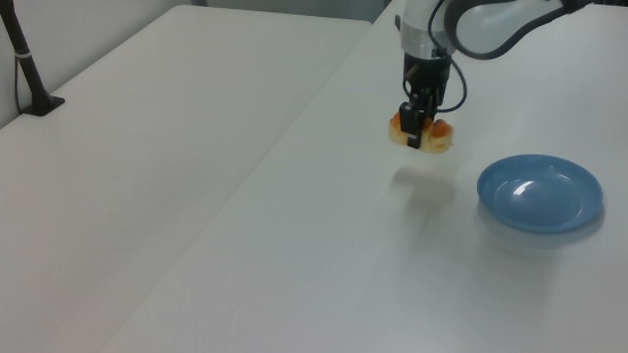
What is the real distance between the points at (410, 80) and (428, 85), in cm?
3.0
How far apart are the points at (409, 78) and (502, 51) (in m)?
0.20
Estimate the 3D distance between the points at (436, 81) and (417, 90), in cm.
3.4
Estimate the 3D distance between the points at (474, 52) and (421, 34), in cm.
12.2
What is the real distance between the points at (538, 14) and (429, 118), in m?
0.35
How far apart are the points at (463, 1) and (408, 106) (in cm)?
23.0
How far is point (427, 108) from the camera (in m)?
1.12
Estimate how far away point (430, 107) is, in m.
1.18
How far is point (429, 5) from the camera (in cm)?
98.6
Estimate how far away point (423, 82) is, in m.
1.07
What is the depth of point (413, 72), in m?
1.07
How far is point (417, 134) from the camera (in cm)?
114.7
